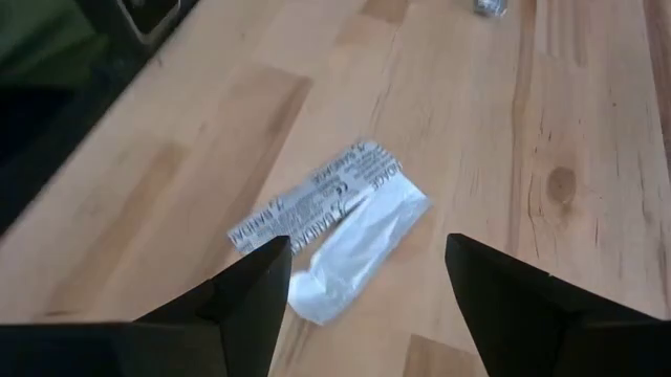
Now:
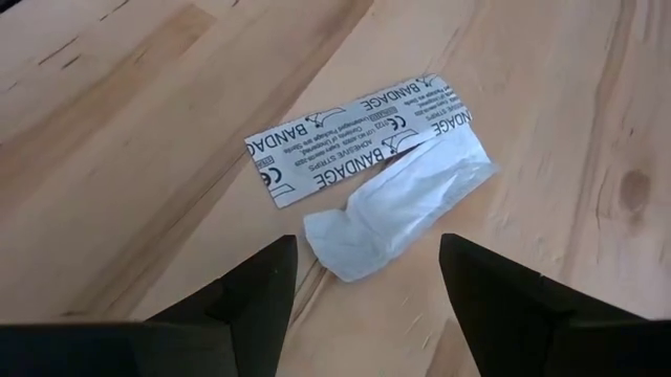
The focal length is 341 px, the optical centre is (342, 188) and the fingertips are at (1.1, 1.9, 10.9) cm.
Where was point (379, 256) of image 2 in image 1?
[343, 298]
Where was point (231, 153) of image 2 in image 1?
[218, 247]
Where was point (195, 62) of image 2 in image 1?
[181, 185]
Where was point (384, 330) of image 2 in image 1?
[360, 356]
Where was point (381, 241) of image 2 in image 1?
[343, 286]
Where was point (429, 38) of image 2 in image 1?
[356, 110]
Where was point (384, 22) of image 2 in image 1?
[317, 110]
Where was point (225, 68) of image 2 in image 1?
[204, 184]
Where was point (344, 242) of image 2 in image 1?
[314, 294]
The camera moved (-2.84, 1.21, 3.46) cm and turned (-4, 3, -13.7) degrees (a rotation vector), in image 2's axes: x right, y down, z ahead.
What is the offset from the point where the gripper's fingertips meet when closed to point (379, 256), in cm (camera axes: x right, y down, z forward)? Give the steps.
Same point in image 1: (343, 298)
Lens distortion: small
Without the rotation = (343, 298) rotated by (4, -3, 13.7) degrees = (303, 268)
Shift in x = 303 - 379 = -76 px
Pixels from centre = 303 - 342 = -39 px
Depth = (focal length * move right - pixels from centre * move ahead) / shift = (341 * (-2.84) - (-39) * 3.46) / (-76) = (-968.44 - (-134.94)) / (-76) = -833.5 / (-76) = 11.0 cm
Right of the camera = (x - centre x) * depth / focal length = (379 - 342) * 11.0 / 341 = 1.2 cm
Down from the camera = (y - centre y) * depth / focal length = (256 - 188) * 11.0 / 341 = 2.2 cm
From the fingertips = (right, down, depth) - fingertips = (1.2, 2.2, 11.0) - (1.1, 1.9, 10.9) = (0.1, 0.3, 0.1) cm
Between the fingers? yes
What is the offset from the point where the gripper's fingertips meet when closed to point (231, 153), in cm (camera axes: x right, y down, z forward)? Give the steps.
Same point in image 1: (218, 247)
Lens distortion: small
Without the rotation = (218, 247) rotated by (4, -3, 13.7) degrees = (191, 190)
Shift in x = 191 - 231 = -40 px
Pixels from centre = 191 - 342 = -151 px
Depth = (focal length * move right - pixels from centre * move ahead) / shift = (341 * (-2.84) - (-151) * 3.46) / (-40) = (-968.44 - (-522.46)) / (-40) = -445.98 / (-40) = 11.1 cm
Right of the camera = (x - centre x) * depth / focal length = (231 - 342) * 11.1 / 341 = -3.6 cm
Down from the camera = (y - centre y) * depth / focal length = (153 - 188) * 11.1 / 341 = -1.1 cm
From the fingertips = (right, down, depth) - fingertips = (-3.6, -1.1, 11.1) - (1.1, 1.9, 10.9) = (-4.7, -3.0, 0.2) cm
Between the fingers? no
